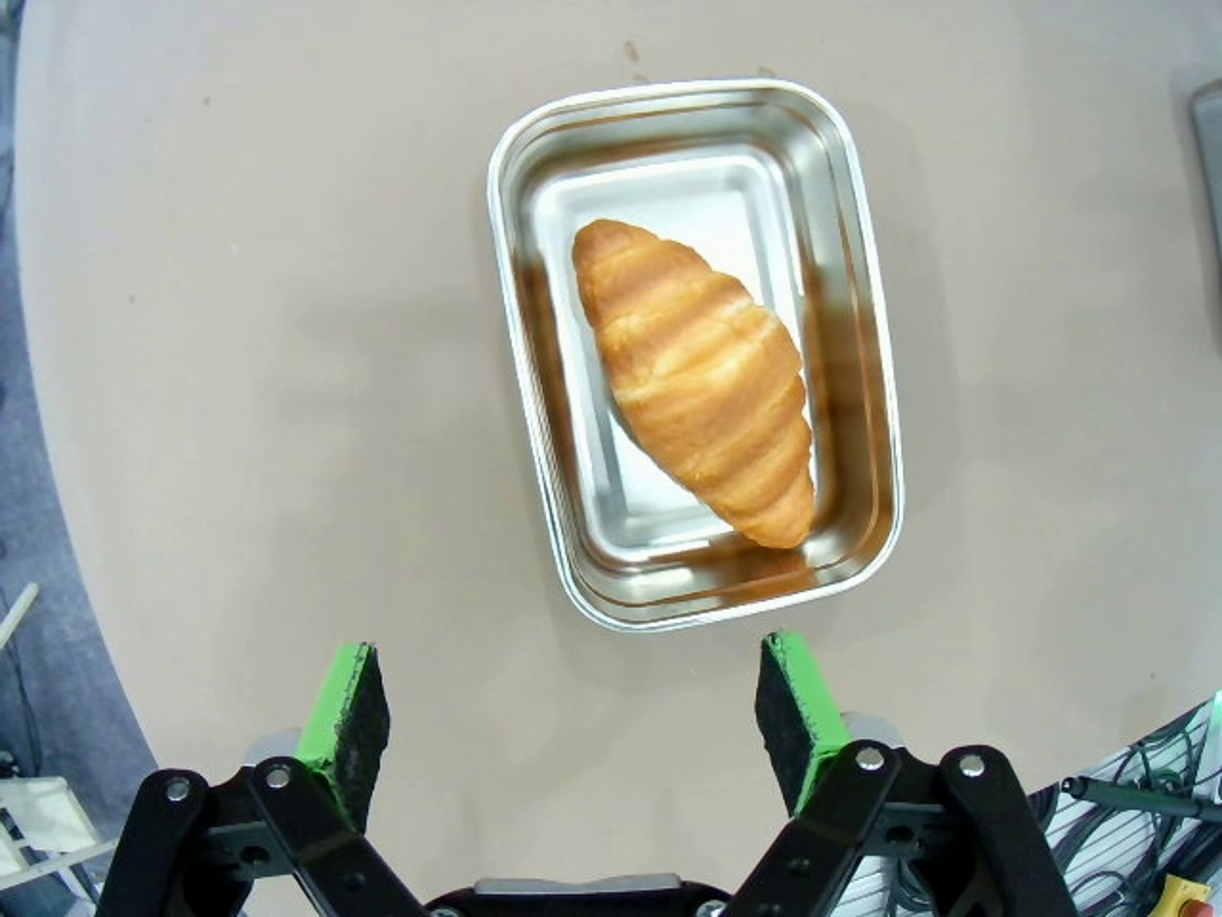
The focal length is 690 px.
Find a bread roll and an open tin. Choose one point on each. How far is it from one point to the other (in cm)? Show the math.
Bread roll: pixel (694, 381), depth ≈ 25.0 cm
Open tin: pixel (865, 266), depth ≈ 24.5 cm
Difference across the image ≈ 8.1 cm
Depth difference = 25.0 − 24.5 = 0.5 cm
Total distance = √(difference across the image² + depth difference²) = √(8.1² + 0.5²) = 8.1 cm
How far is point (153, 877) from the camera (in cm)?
6.5
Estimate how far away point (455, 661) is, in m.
0.305
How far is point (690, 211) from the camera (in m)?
0.270
